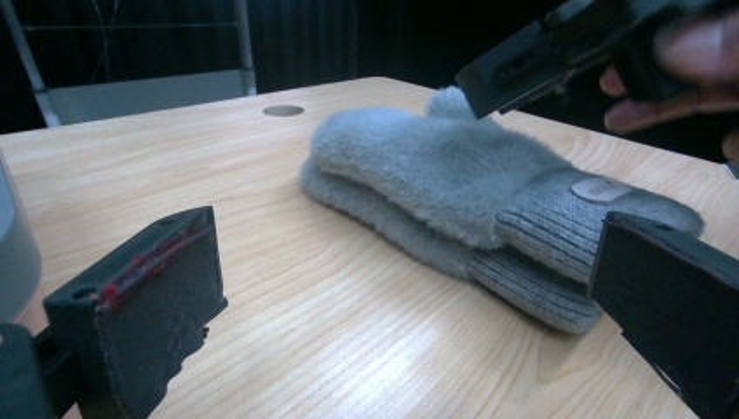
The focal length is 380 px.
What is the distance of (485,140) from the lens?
20.5 cm

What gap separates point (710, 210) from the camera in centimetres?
29.0

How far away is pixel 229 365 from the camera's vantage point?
0.509 ft

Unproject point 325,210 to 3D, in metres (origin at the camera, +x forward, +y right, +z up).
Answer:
(0.266, -0.031, 0.000)

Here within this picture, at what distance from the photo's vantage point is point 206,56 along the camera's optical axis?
1.72m

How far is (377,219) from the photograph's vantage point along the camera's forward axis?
238 millimetres

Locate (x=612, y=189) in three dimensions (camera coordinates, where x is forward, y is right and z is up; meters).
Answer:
(0.170, 0.110, 0.009)

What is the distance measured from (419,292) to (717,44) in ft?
0.52

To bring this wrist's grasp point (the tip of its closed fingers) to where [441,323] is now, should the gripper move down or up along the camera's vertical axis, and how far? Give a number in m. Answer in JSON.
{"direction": "down", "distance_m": 0.047}

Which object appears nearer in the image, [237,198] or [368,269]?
[368,269]

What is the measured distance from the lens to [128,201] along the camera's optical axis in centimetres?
26.5

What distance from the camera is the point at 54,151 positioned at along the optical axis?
0.34 m

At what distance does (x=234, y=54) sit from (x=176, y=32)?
0.26 metres

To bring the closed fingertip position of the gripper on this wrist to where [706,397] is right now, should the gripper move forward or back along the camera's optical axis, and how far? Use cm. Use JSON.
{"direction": "back", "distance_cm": 5.1}

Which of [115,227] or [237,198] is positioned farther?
[237,198]

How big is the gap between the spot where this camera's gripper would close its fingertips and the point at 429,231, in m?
0.10

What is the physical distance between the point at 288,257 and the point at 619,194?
0.558 ft

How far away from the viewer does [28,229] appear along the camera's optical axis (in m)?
0.09

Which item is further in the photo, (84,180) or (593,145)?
(593,145)

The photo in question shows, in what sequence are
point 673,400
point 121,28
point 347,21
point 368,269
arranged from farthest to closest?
point 347,21, point 121,28, point 368,269, point 673,400

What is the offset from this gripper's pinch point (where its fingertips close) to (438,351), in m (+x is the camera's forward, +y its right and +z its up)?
(0.052, 0.021, -0.055)

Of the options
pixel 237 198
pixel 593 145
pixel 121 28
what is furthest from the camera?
pixel 121 28

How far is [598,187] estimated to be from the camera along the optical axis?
171 mm

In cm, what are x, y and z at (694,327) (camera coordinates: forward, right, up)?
(6.5, 5.6, -2.0)

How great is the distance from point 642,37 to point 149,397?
19.9cm

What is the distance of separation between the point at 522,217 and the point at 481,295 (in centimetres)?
5.0

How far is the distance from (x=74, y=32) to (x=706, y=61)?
189.4 centimetres
